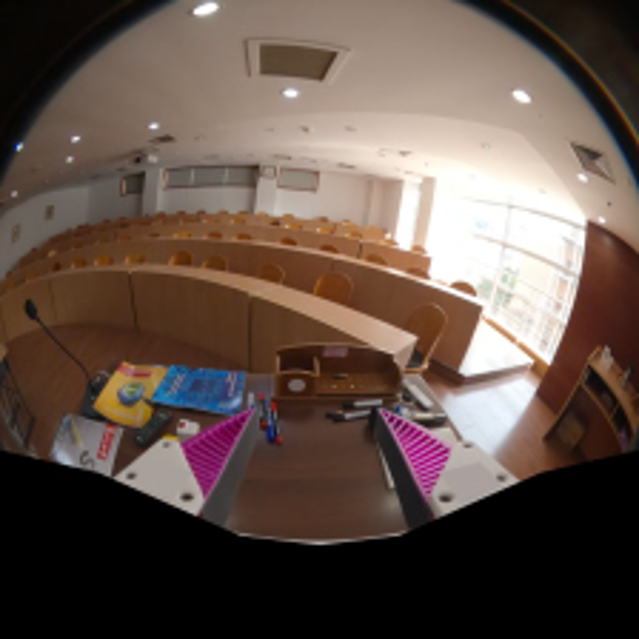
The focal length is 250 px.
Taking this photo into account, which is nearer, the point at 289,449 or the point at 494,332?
the point at 289,449

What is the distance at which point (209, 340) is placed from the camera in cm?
232.4

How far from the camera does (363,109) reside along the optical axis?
60.00 inches

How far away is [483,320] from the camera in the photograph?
4061 mm

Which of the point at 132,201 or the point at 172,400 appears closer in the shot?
the point at 172,400

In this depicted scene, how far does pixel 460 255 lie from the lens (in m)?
4.670

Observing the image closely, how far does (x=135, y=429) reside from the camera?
1.574 ft

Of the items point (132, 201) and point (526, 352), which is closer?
point (526, 352)

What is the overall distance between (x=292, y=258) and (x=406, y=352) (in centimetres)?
203.0

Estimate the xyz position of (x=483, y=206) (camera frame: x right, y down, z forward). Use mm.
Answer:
(3333, -2275, 3874)

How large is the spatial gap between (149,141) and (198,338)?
2.777 meters

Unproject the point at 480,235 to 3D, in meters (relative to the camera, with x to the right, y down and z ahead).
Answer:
(3.248, -1.680, 4.066)

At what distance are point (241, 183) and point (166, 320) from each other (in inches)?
208.34

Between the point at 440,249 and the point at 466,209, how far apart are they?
1.139 m

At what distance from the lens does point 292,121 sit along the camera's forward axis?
2045mm

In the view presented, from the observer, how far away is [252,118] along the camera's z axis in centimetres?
189.1

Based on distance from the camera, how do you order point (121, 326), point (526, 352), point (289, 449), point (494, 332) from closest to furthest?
point (289, 449)
point (121, 326)
point (526, 352)
point (494, 332)

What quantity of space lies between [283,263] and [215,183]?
4.810 metres

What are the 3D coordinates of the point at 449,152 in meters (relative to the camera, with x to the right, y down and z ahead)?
(1.548, -1.984, 2.169)

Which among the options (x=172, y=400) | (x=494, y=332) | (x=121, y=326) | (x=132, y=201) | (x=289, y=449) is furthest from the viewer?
(x=132, y=201)

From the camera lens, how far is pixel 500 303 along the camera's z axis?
12.240ft

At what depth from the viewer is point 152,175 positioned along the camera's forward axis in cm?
496.7

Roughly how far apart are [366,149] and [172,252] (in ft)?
11.007
